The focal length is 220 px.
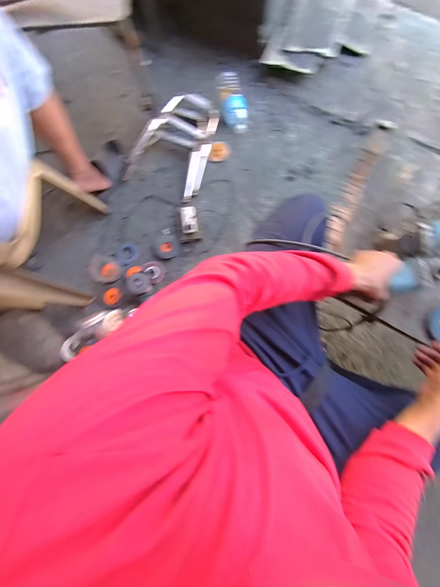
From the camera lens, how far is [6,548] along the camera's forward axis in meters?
0.075

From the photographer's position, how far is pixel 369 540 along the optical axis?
1.023 ft

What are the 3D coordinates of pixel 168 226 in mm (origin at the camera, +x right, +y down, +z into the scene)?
(-233, -303, 1006)

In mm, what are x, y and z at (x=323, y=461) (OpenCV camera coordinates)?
(129, 209, 278)

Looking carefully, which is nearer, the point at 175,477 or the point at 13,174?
the point at 175,477

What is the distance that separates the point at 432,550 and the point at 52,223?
1955mm

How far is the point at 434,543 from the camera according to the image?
0.824 m

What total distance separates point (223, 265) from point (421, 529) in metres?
1.319

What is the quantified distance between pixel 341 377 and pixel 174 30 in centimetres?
149.7

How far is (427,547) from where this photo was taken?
2.727ft

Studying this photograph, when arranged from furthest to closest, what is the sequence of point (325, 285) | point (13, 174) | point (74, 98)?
point (74, 98), point (13, 174), point (325, 285)

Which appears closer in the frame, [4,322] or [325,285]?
[325,285]

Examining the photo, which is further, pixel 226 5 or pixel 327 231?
pixel 226 5

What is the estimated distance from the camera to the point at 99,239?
98.6cm

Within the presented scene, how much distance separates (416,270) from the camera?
17.66 inches

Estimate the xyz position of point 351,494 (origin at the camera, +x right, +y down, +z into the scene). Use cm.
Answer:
(20.8, 31.7, 35.2)

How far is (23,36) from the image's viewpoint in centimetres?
51.5

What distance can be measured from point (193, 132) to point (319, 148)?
1.756 feet

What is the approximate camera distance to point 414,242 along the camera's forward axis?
446 millimetres

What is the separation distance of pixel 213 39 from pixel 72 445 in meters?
1.719

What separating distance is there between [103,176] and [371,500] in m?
1.209

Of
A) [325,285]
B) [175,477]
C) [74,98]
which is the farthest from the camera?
[74,98]

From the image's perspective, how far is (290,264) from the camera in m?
0.328
